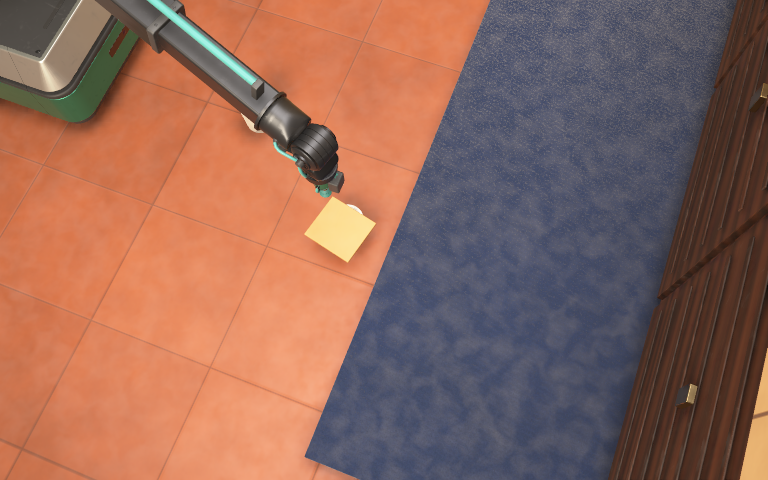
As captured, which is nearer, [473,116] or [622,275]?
[622,275]

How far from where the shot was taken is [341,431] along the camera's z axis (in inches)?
60.22

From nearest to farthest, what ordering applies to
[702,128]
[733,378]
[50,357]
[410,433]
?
[733,378], [410,433], [50,357], [702,128]

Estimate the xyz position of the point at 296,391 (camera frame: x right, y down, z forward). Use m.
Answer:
(-0.189, 0.327, 1.589)

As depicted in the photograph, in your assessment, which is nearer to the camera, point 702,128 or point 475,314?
point 475,314

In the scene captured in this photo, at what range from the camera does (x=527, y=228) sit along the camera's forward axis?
5.500 feet

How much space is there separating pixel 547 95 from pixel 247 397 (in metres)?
1.001

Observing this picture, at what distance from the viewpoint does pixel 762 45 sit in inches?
56.76

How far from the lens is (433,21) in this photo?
191.4cm

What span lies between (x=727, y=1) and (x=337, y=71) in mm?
1010

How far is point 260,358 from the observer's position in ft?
5.302

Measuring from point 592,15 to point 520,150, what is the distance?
0.434 metres

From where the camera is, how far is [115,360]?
63.89 inches

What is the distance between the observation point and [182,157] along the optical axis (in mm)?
1794

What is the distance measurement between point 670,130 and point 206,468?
1303mm

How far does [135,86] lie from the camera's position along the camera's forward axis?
1.869m

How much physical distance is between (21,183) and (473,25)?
1191 millimetres

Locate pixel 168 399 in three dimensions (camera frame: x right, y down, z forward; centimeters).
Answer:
(-46.5, 34.4, 159.0)

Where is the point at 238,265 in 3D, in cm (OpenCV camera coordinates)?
(-33.4, 5.9, 169.3)

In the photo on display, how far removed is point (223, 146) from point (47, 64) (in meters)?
0.422

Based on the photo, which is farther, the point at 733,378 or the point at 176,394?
the point at 176,394

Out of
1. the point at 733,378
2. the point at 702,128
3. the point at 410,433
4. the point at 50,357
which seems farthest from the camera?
the point at 702,128

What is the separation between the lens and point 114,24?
1734mm
